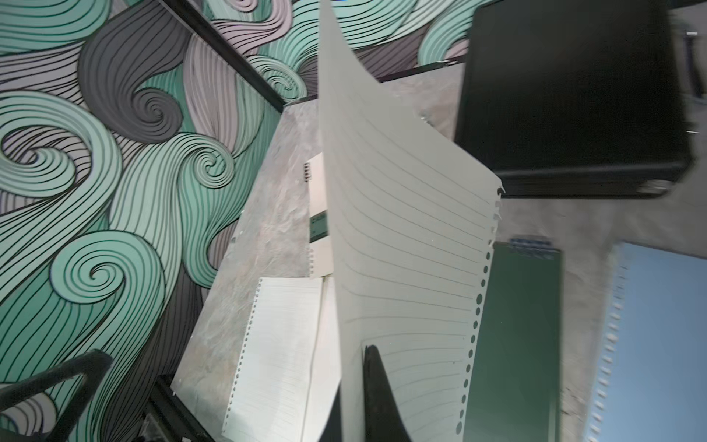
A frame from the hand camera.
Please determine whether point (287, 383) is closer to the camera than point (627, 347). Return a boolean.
False
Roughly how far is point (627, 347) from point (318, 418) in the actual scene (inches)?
14.3 in.
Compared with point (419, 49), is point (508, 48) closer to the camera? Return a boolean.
True
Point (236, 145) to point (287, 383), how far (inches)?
22.8 in.
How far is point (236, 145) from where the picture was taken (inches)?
27.4 in.
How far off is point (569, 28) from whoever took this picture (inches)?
12.1 in.
